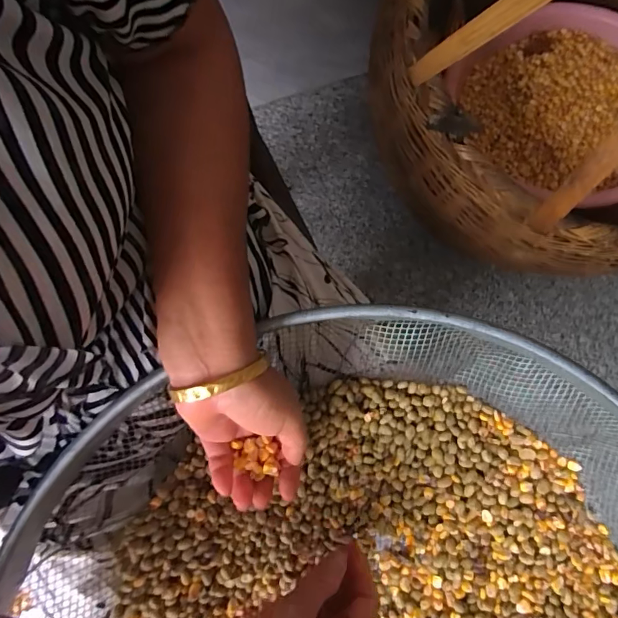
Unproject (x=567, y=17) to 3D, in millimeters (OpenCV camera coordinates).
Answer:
(366, -413, 559)

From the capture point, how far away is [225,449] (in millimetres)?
315

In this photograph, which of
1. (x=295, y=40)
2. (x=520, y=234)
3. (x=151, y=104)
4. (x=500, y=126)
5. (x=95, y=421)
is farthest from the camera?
(x=295, y=40)

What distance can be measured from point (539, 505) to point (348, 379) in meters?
0.186

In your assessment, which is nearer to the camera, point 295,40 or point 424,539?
point 424,539

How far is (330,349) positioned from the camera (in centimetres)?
36.6

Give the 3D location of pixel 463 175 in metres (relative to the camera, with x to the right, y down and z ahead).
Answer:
(0.161, -0.139, 0.427)

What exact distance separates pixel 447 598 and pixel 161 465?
0.263 meters

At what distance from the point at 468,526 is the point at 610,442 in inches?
5.16

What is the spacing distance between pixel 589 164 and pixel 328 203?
1.598 ft

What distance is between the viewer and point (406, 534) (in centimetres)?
36.5

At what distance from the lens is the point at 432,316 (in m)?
0.279

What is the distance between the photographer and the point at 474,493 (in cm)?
35.1

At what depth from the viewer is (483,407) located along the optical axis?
350mm

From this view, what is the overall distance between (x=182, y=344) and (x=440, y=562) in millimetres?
283

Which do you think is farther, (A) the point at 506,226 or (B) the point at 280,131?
(B) the point at 280,131

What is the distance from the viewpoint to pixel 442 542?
0.360 metres

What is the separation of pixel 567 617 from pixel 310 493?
224 millimetres

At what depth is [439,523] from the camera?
360 millimetres

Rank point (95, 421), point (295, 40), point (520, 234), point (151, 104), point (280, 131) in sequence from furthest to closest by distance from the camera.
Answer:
1. point (280, 131)
2. point (295, 40)
3. point (520, 234)
4. point (95, 421)
5. point (151, 104)

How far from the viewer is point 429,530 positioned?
1.186ft

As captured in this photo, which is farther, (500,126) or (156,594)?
(500,126)

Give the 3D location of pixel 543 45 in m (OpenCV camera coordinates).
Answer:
(0.337, -0.378, 0.571)
